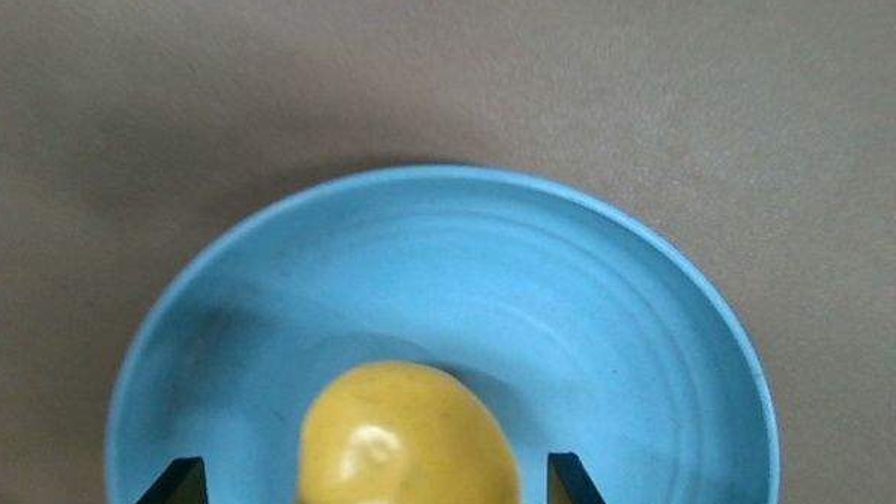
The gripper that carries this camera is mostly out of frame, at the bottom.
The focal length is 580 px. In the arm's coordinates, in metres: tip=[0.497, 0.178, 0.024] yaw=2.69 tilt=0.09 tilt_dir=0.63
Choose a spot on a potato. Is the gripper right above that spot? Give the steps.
Potato: at (402, 491)
Spot straight below the gripper: (380, 488)
Offset right in the picture ≈ 0.007 m
Offset up in the picture ≈ 0.012 m
Picture right, in the arm's axes = (cos(yaw), sin(yaw)) = (cos(2.69), sin(2.69)) = (-0.900, 0.436)
Picture up, in the arm's axes = (-sin(yaw), cos(yaw)) = (-0.436, -0.900)
Move = offset right × picture right + offset up × picture up = 0.007 × (-0.900, 0.436) + 0.012 × (-0.436, -0.900) = (-0.012, -0.008) m
Target = tip + move = (0.497, 0.178) + (-0.012, -0.008) = (0.485, 0.170) m
Distance to move = √((-0.012)² + (-0.008)²) = 0.014 m
Lined up (within 0.02 m)? 0.014 < 0.02, so yes
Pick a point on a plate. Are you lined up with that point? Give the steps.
Plate: at (582, 321)
Spot straight below the gripper: (380, 488)
Offset right in the picture ≈ 0.060 m
Offset up in the picture ≈ 0.042 m
Picture right, in the arm's axes = (cos(yaw), sin(yaw)) = (cos(2.69), sin(2.69)) = (-0.900, 0.436)
Picture up, in the arm's axes = (-sin(yaw), cos(yaw)) = (-0.436, -0.900)
Move = offset right × picture right + offset up × picture up = 0.060 × (-0.900, 0.436) + 0.042 × (-0.436, -0.900) = (-0.072, -0.012) m
Target = tip + move = (0.497, 0.178) + (-0.072, -0.012) = (0.425, 0.166) m
Distance to move = √((-0.072)² + (-0.012)²) = 0.073 m
Lined up (within 0.02 m)? 0.073 ≥ 0.02, so no
